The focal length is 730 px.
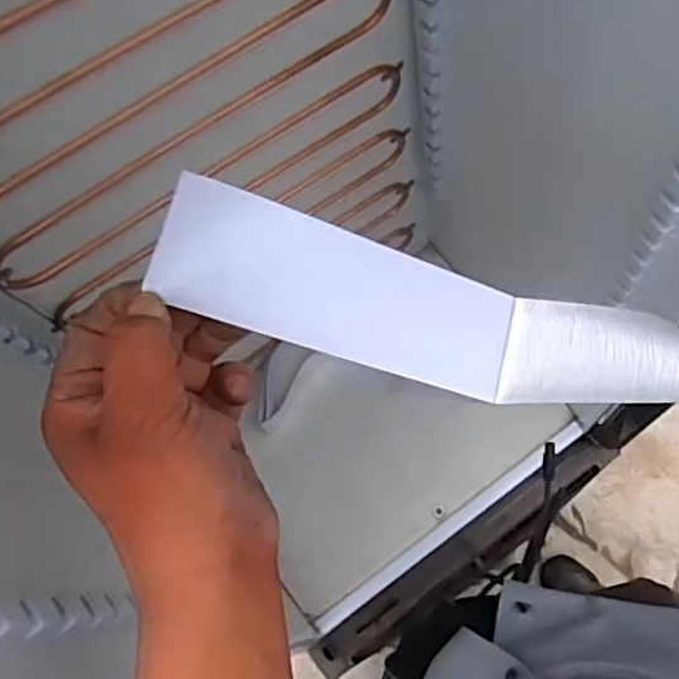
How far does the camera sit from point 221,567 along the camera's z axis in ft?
0.932

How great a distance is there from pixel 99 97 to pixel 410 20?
32.6 centimetres

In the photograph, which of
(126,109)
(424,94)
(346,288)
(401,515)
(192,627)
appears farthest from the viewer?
(401,515)

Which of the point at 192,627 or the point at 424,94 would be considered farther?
the point at 424,94

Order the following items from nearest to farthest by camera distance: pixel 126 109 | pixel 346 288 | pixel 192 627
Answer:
1. pixel 192 627
2. pixel 346 288
3. pixel 126 109

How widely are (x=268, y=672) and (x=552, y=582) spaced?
118.2cm

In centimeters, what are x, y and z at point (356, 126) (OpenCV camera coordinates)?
(2.6, -24.0, 86.7)

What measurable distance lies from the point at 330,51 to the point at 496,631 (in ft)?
1.788

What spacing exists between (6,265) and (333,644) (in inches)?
27.52

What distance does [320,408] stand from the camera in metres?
1.169

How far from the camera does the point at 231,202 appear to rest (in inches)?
13.31

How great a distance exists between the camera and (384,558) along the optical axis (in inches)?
43.48

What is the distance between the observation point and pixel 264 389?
116.6cm

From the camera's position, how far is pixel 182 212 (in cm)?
32.8

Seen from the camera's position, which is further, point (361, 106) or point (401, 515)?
point (401, 515)

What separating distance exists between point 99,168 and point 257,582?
476 mm

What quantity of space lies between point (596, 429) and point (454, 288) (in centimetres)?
86.0

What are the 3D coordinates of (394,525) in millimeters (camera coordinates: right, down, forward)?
(90, 291, 1117)

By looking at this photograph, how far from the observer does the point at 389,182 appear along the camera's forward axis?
1.033 meters

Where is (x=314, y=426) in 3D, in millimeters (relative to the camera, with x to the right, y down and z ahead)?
(-33, 142, 1166)

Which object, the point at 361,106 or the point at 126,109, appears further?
the point at 361,106

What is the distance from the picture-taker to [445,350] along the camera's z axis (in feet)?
1.241

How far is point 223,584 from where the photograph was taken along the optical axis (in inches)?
11.24
